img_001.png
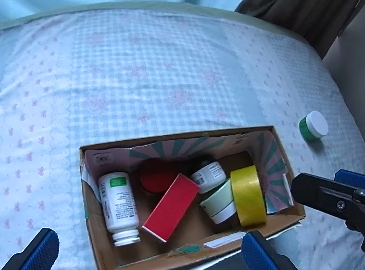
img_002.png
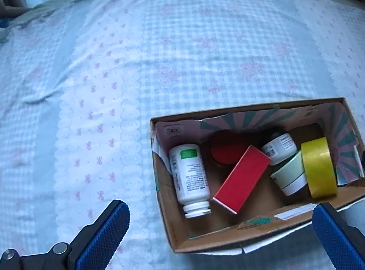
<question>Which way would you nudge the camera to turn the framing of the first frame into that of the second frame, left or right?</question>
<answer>left</answer>
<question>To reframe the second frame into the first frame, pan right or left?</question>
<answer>right</answer>
